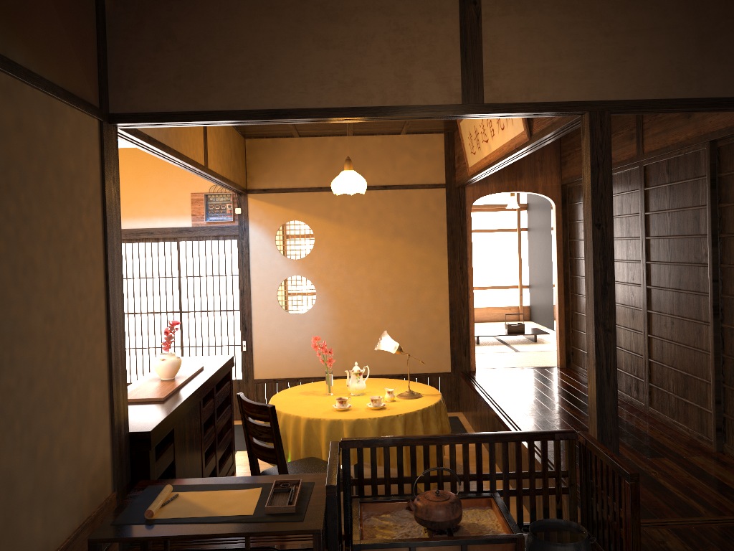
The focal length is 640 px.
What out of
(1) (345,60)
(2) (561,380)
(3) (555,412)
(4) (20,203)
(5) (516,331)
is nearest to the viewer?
(4) (20,203)

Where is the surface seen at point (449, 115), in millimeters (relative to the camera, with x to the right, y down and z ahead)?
(390, -668, 2992)

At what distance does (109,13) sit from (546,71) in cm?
206

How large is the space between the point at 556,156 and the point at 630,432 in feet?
11.0

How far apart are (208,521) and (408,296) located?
181 inches

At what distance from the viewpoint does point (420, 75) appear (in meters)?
2.99

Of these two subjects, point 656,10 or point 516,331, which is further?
point 516,331

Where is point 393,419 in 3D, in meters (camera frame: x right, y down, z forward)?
(0.18, 1.09, 4.28)

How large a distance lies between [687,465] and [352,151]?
439 cm

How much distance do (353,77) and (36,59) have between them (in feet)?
4.36

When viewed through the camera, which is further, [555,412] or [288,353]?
[288,353]

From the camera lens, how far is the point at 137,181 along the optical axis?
6816mm

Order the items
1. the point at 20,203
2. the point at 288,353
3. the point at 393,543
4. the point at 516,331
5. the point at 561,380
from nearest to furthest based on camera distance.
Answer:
the point at 20,203, the point at 393,543, the point at 561,380, the point at 288,353, the point at 516,331

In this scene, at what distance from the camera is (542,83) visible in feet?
9.86

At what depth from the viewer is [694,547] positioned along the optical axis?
2849 millimetres

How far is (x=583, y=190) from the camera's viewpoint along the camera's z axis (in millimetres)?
3101

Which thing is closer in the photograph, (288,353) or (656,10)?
(656,10)

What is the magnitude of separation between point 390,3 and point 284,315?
14.5ft

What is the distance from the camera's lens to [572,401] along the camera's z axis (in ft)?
18.1

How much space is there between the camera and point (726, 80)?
9.92 ft

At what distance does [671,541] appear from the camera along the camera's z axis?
2.92 m

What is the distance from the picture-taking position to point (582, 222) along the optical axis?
21.3 feet

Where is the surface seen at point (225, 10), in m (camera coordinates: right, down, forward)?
(-0.66, -1.15, 2.96)
